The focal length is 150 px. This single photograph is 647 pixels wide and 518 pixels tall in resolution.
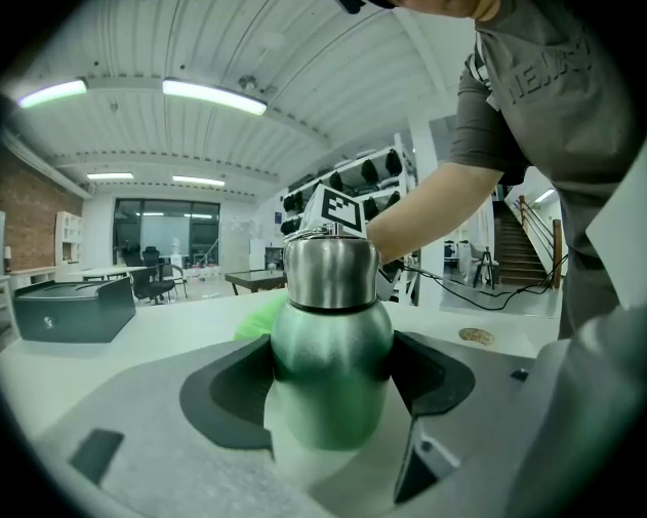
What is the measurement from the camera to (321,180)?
6.218ft

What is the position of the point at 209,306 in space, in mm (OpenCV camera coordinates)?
(-271, 112, 316)

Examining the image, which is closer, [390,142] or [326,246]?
[326,246]

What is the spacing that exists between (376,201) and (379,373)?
62.99 inches

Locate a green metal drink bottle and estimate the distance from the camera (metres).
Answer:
(330,355), 0.077 metres

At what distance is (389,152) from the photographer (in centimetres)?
120.9

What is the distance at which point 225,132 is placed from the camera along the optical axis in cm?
197.3

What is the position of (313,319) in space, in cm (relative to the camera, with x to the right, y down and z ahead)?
(-0.6, 3.3, 8.1)

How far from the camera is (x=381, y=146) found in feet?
7.25

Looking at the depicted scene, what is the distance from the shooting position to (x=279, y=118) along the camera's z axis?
171.6 cm

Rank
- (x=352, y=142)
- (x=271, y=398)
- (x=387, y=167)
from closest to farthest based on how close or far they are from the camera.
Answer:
(x=271, y=398), (x=387, y=167), (x=352, y=142)

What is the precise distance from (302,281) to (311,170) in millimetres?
3609

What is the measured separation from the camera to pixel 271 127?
80.65 inches

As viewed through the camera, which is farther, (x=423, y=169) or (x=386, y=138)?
(x=386, y=138)

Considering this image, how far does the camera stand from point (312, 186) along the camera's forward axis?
206.1cm

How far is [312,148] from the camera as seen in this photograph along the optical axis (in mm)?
2704

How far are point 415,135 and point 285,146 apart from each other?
2.30m

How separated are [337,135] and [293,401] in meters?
3.11
